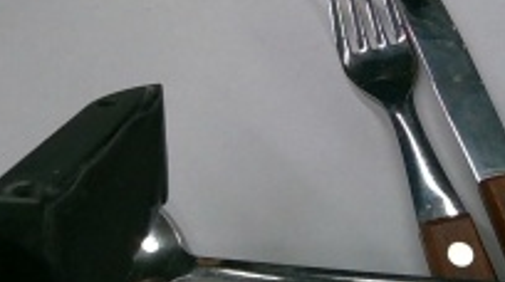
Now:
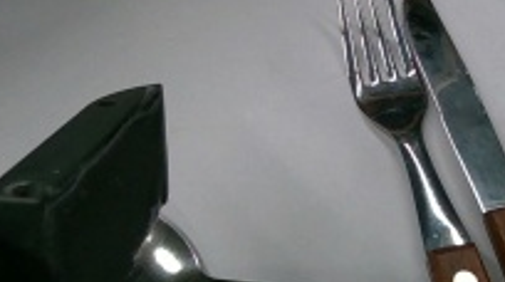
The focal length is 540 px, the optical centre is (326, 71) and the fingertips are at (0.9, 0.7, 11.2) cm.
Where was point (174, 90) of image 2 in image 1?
[155, 64]
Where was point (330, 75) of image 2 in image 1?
[316, 42]
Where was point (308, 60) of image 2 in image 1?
[292, 27]
